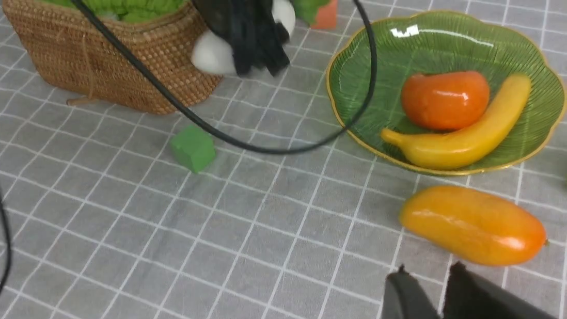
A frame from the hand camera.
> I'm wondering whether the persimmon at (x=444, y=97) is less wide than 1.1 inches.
No.
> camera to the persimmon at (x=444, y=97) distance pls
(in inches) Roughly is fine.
19 inches.
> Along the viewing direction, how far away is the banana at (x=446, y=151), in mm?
476 millimeters.
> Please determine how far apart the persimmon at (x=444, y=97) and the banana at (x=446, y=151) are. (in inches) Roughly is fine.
2 inches.
